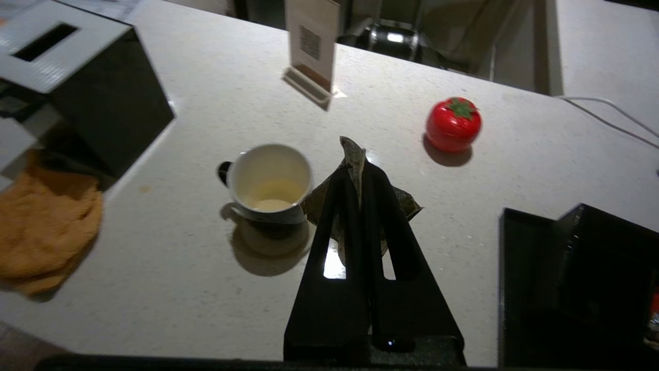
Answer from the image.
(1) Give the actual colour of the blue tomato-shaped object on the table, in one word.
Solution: Red
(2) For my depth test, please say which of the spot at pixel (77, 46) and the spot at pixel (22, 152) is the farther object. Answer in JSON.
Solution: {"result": "spot at pixel (22, 152)"}
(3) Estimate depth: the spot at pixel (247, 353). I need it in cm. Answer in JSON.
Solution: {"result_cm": 34.5}
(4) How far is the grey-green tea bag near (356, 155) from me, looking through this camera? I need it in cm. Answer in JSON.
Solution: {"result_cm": 12.0}
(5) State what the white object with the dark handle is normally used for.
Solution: Holding drinks
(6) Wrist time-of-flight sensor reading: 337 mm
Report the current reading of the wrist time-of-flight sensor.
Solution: 337 mm
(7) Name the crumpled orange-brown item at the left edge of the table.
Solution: A cloth
